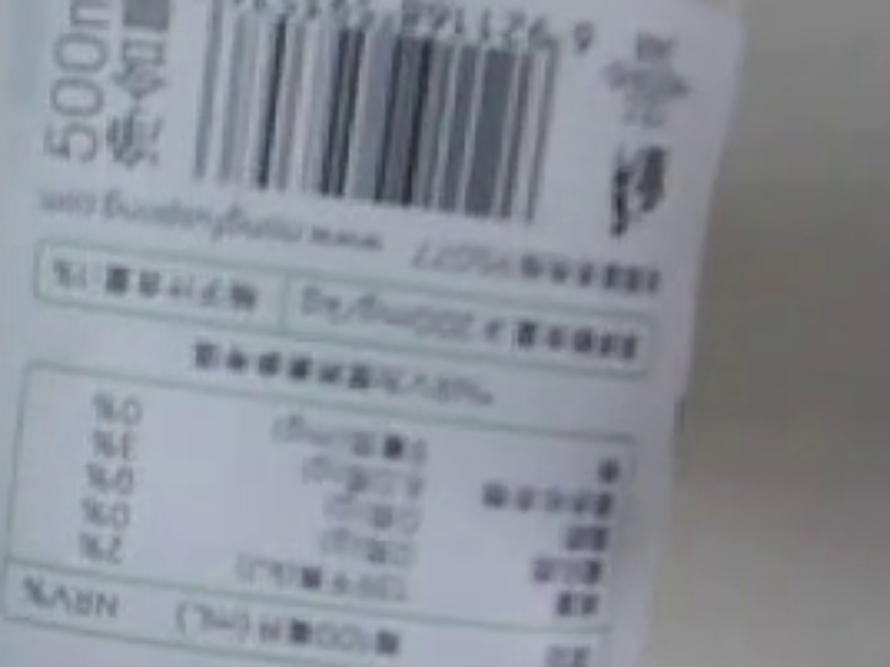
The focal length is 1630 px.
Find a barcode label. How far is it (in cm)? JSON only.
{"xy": [376, 114], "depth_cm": 11.7}
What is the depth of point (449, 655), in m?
0.12
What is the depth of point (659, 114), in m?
0.12
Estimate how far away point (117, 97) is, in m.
0.12
